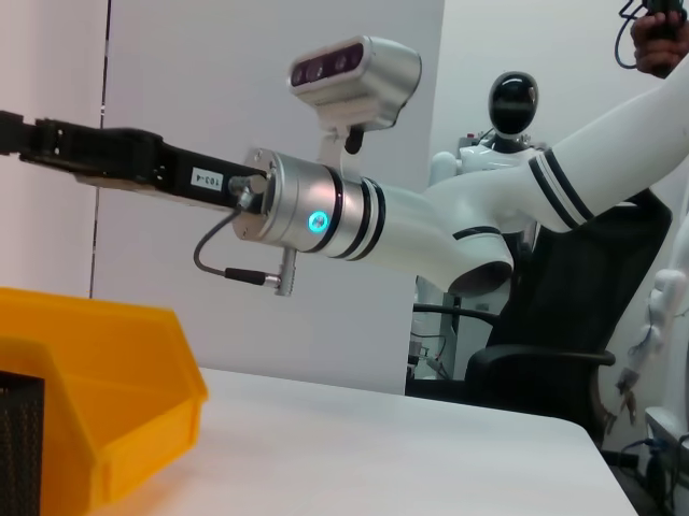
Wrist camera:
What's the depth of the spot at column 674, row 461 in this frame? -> 2.296 metres
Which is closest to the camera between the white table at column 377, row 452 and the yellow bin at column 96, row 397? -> The yellow bin
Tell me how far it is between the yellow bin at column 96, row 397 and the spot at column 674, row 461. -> 2.326 metres
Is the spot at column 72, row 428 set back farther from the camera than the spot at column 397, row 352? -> No
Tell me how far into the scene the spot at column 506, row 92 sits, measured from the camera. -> 2.096 metres
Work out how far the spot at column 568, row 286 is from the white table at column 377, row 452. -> 1.342 metres
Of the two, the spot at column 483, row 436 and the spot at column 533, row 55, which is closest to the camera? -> The spot at column 483, row 436
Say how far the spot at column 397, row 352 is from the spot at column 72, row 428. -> 0.478 metres
